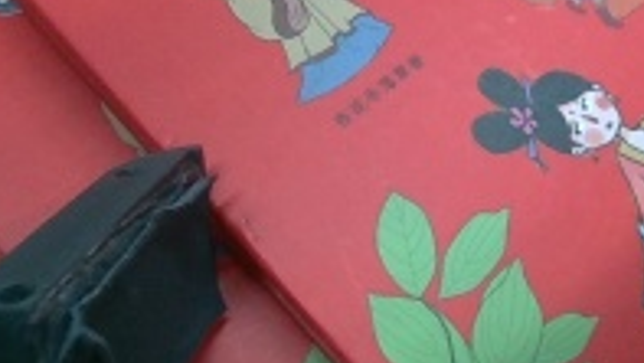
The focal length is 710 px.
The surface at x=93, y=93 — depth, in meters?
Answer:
0.105 m.
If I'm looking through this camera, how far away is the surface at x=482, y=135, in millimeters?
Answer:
96 mm.
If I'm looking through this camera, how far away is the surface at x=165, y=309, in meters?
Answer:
0.080 m.
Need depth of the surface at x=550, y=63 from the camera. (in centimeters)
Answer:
10.0 cm.
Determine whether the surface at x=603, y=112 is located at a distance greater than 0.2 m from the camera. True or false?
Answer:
False.
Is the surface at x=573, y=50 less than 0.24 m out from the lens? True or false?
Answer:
True.
